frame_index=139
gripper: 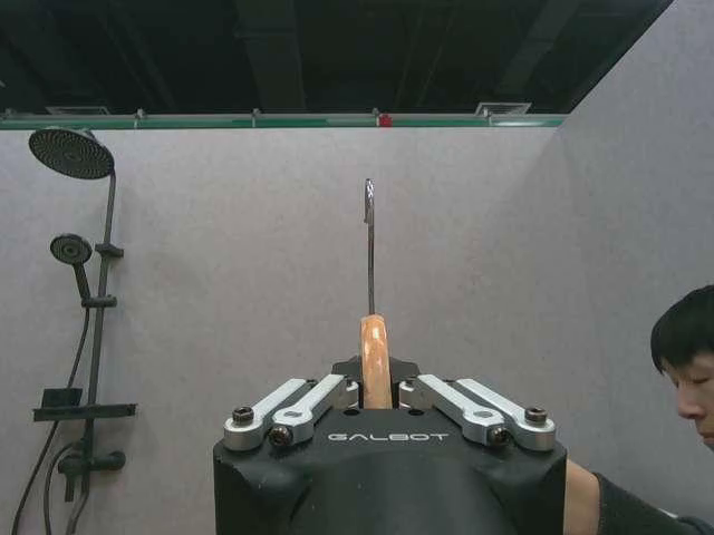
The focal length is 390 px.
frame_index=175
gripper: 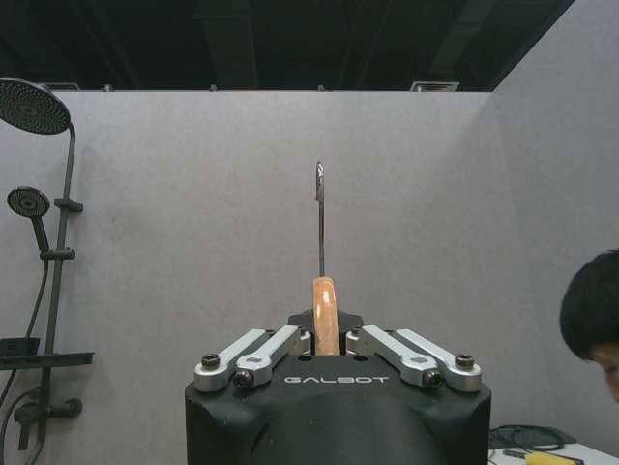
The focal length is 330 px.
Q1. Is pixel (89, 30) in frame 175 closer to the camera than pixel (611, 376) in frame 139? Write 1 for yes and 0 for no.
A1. 0

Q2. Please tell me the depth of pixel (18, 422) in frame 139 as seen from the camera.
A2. 117 cm

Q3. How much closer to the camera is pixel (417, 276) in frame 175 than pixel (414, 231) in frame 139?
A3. 20 cm

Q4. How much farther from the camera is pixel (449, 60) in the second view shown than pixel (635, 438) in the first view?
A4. 241 cm

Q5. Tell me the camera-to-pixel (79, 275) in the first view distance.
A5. 120 cm

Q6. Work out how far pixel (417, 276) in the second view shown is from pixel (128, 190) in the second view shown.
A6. 112 cm

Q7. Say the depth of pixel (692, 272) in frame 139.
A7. 105 cm

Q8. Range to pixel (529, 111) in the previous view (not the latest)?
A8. 418 cm

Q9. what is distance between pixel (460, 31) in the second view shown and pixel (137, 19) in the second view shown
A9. 301 cm

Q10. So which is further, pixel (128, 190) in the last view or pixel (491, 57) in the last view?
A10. pixel (491, 57) in the last view

